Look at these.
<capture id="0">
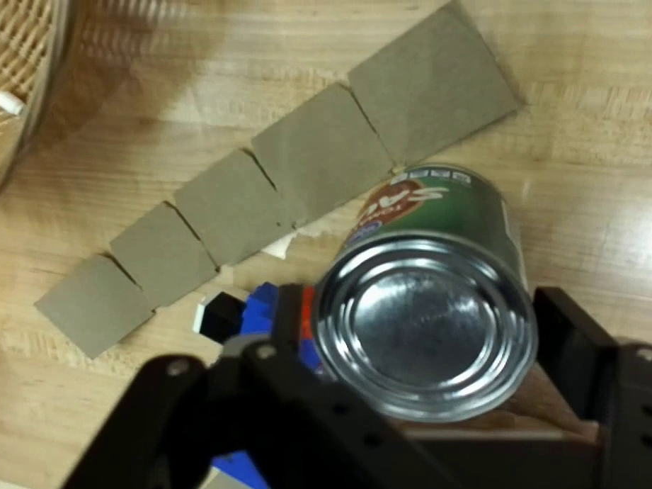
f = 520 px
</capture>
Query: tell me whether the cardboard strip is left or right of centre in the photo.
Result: right
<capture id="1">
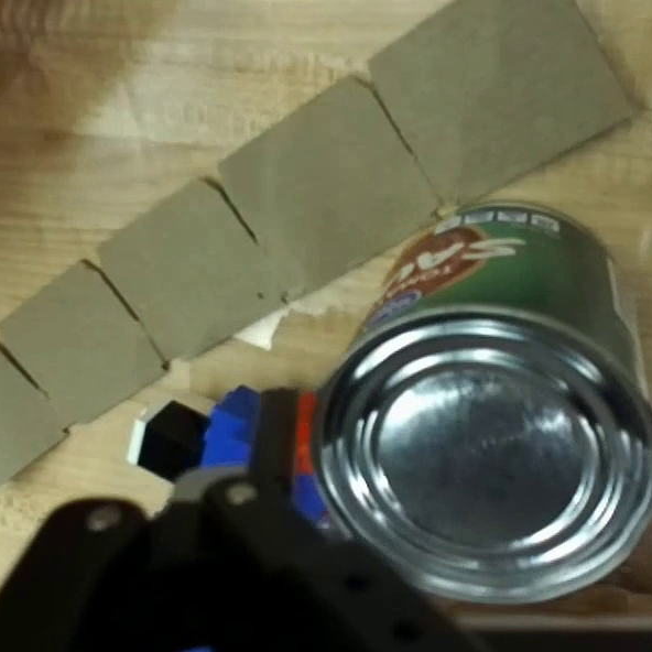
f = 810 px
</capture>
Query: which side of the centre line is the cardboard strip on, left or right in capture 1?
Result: right
